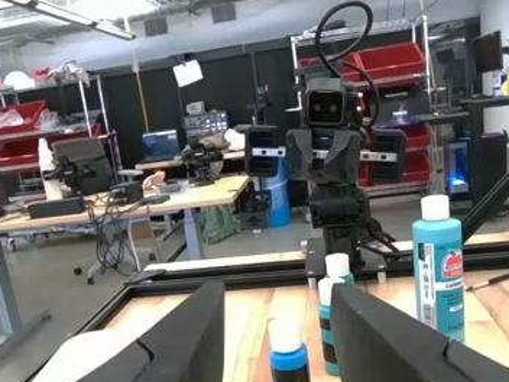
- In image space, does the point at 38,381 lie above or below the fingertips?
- The point at 38,381 appears below the fingertips in the image.
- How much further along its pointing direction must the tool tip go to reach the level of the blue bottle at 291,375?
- 234 mm along the approach axis.
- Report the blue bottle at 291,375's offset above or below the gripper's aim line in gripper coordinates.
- You'd move 200 mm down.
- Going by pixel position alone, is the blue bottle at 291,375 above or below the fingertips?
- The blue bottle at 291,375 appears below the fingertips in the picture.
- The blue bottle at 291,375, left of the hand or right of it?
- Right, judging by the image.
